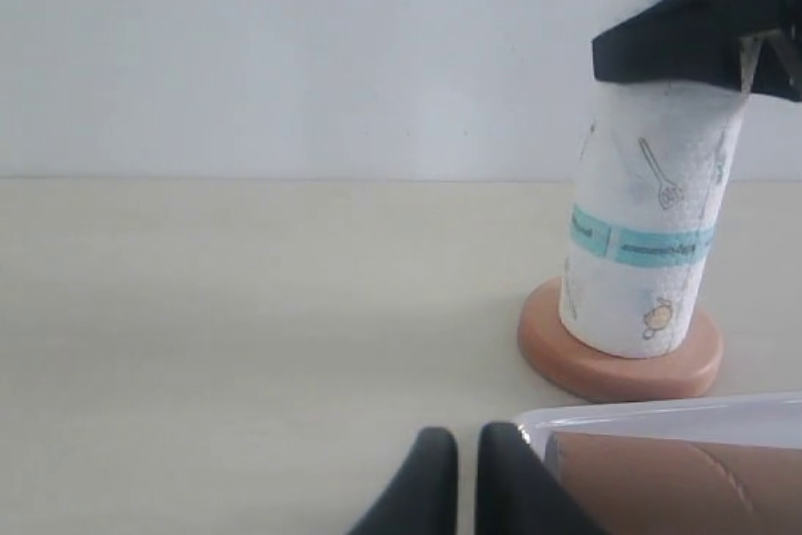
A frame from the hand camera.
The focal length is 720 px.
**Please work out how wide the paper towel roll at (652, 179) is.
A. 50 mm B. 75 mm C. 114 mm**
B. 75 mm

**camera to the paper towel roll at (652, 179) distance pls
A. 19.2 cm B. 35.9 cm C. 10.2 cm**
B. 35.9 cm

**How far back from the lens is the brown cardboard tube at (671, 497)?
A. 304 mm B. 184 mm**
A. 304 mm

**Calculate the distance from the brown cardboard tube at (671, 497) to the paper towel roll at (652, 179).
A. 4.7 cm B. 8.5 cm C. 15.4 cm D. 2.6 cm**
C. 15.4 cm

